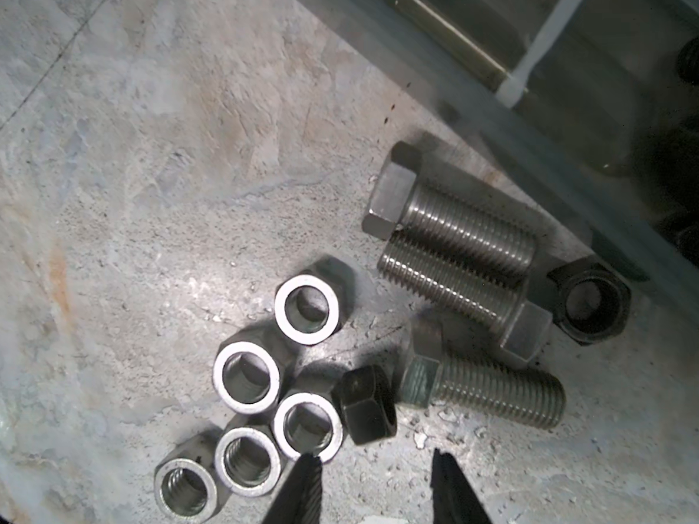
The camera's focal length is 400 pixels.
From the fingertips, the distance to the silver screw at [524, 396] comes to 5 cm.
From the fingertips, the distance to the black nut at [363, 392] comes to 3 cm.
